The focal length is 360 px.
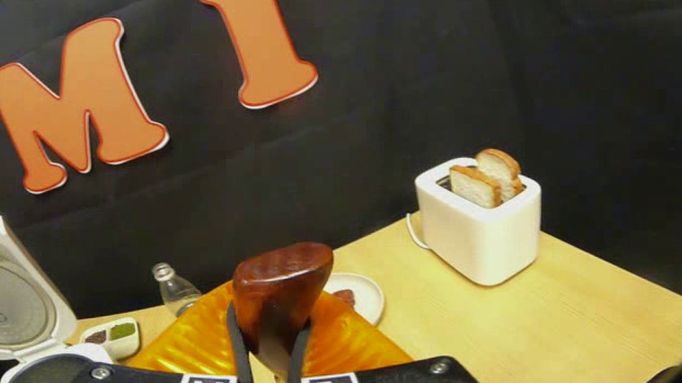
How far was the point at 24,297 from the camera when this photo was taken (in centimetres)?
30.1

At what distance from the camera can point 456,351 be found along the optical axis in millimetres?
419

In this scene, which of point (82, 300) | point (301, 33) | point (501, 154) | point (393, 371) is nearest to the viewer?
point (393, 371)

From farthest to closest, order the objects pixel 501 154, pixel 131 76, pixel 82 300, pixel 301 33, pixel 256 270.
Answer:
pixel 82 300 > pixel 301 33 > pixel 131 76 > pixel 501 154 > pixel 256 270

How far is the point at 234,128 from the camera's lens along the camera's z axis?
62.8cm

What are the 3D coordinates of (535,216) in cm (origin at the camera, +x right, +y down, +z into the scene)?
(27.6, 5.4, 44.6)

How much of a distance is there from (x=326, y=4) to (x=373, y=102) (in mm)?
242

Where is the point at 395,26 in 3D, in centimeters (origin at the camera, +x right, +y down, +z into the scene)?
(12.8, -37.4, 65.2)

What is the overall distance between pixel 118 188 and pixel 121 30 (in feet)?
1.15

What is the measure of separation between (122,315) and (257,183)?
1.657 feet

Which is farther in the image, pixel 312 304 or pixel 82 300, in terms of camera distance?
pixel 82 300

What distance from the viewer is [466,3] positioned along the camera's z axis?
685 mm

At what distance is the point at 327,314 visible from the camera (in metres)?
0.12

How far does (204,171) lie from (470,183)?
47.4cm

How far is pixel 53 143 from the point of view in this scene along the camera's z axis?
0.51 meters

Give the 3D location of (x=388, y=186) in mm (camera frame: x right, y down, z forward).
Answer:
(106, -11, 786)

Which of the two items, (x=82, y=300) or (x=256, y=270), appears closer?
(x=256, y=270)

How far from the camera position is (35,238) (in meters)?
0.57

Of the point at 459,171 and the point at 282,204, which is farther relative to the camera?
the point at 282,204

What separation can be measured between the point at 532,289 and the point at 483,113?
512 mm

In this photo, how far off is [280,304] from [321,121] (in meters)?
0.61

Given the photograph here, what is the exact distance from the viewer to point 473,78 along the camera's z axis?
2.489 ft

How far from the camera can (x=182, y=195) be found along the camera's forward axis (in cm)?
64.6
